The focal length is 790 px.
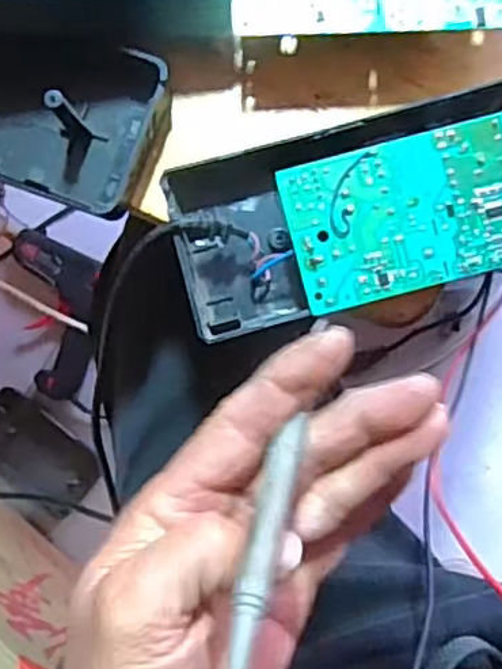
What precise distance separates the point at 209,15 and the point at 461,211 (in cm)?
16.2

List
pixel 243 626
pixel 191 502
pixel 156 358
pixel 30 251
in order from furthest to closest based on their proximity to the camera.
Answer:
pixel 30 251
pixel 156 358
pixel 191 502
pixel 243 626

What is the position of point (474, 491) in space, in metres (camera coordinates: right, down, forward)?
(0.242, 0.170, 0.862)

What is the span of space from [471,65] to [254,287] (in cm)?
16.0

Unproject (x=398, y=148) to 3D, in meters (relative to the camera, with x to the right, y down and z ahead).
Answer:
(0.066, -0.083, 0.348)

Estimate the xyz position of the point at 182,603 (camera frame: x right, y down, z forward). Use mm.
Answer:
(-20, 80, 242)

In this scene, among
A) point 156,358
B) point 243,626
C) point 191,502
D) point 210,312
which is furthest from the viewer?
point 156,358

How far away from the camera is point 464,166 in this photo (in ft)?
1.132

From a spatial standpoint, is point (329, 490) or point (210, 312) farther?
point (210, 312)

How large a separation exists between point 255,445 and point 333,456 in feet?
0.098

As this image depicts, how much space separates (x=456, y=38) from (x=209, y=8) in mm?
126

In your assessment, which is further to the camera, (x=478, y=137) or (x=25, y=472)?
(x=25, y=472)

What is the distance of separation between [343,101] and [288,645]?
25.2 cm

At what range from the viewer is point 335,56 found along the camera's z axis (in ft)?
1.307

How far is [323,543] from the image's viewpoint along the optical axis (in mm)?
300

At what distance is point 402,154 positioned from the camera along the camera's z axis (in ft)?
1.142

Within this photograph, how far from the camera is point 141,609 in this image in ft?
0.783

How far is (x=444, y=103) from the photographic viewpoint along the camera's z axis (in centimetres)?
38.2

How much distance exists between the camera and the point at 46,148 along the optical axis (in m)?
0.397

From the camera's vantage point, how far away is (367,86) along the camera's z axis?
39.3 centimetres

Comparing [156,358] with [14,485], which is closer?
[156,358]

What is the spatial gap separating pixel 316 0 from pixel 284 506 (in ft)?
0.775

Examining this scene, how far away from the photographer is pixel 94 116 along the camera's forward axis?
396mm
